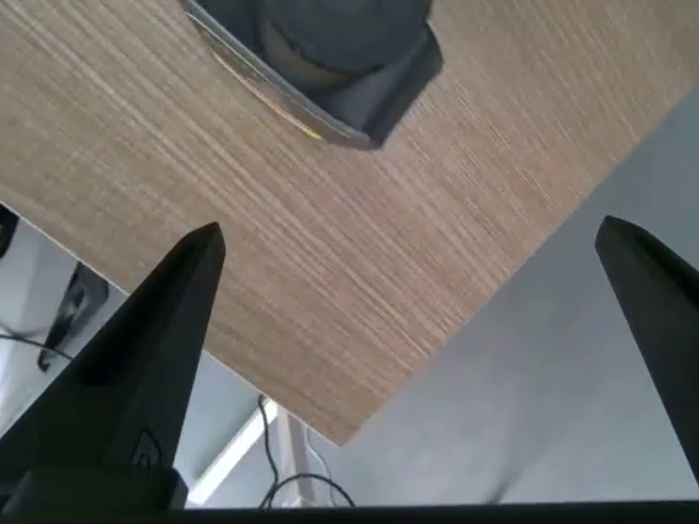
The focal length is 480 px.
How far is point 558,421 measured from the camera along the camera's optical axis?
1.27m

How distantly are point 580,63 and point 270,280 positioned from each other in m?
0.19

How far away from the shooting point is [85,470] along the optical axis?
6.1cm

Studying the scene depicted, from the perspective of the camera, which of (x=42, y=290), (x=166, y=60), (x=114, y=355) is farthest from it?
(x=42, y=290)

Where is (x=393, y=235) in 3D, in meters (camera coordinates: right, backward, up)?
(0.023, -0.240, 0.014)

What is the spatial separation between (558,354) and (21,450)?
130.6 cm

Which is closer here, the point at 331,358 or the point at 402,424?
the point at 331,358

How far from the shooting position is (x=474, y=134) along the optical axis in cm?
23.5

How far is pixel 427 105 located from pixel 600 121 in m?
0.10

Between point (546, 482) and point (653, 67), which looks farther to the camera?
point (546, 482)

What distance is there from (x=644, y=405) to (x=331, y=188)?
1.47 meters

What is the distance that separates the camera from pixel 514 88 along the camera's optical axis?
0.763 ft

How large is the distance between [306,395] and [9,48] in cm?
19.8

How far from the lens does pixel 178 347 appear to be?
94mm

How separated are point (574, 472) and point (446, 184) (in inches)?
55.18

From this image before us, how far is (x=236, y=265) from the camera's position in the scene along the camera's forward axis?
0.23 meters

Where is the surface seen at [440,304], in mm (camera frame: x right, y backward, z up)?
(50, -257, -23)

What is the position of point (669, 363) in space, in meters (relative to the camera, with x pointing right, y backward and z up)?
(0.063, -0.090, -0.020)

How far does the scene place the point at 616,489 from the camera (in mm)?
1391

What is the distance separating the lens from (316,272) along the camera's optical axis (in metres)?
0.24

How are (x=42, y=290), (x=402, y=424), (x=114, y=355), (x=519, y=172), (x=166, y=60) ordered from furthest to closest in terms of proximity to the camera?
(x=402, y=424) → (x=42, y=290) → (x=519, y=172) → (x=166, y=60) → (x=114, y=355)

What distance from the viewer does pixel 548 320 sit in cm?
117.6

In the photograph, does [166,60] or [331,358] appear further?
[331,358]
